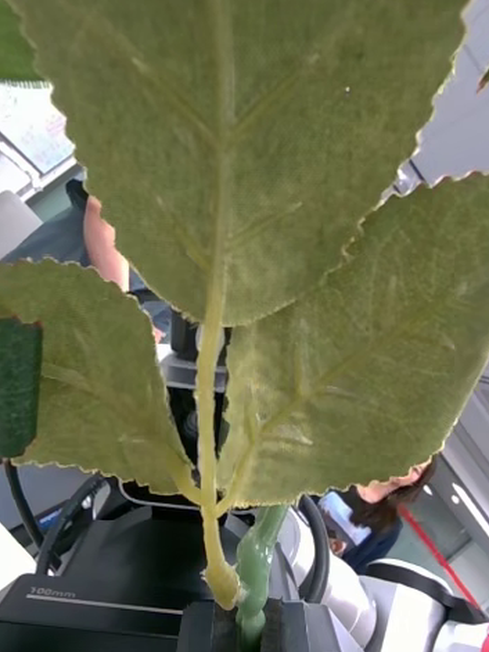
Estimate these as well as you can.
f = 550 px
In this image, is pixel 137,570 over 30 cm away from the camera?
No.

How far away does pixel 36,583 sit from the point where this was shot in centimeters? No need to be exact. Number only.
15

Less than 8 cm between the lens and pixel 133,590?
No.

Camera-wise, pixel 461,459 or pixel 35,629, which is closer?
pixel 35,629

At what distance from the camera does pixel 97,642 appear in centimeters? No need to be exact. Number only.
13

